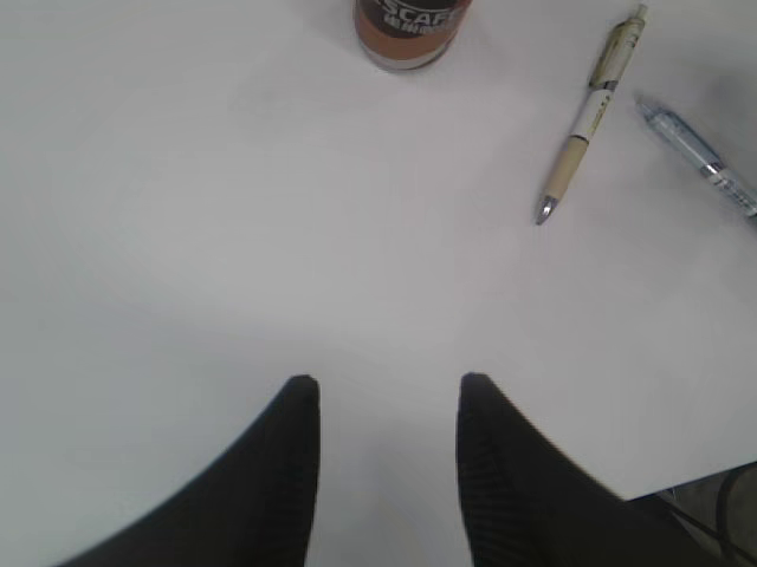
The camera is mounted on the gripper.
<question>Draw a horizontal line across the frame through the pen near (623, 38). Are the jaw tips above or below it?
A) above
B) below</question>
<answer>B) below</answer>
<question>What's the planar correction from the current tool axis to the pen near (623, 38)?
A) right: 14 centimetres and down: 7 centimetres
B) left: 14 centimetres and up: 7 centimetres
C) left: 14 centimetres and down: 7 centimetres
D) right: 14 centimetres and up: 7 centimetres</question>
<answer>D) right: 14 centimetres and up: 7 centimetres</answer>
